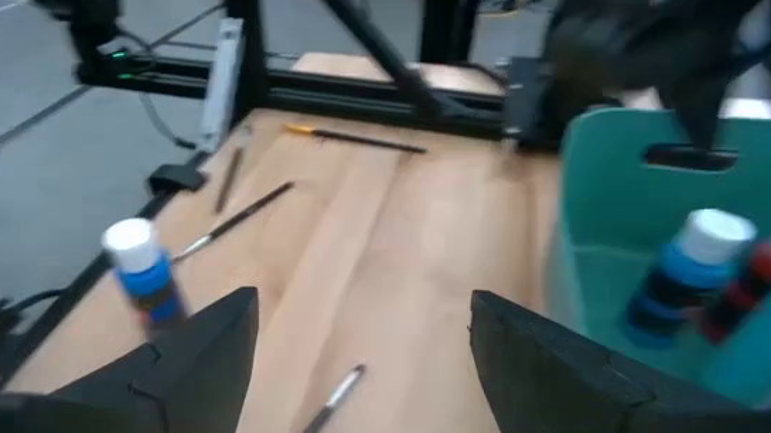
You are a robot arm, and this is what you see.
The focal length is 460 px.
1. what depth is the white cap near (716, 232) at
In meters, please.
0.249m
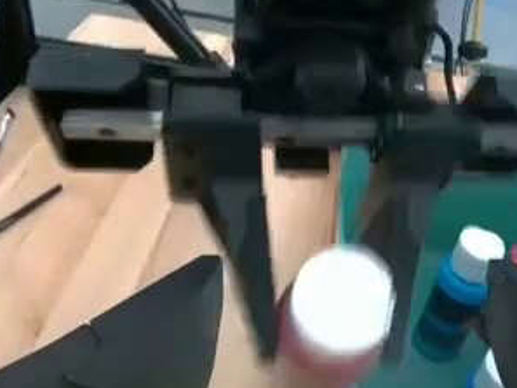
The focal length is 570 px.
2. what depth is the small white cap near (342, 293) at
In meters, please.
0.147m
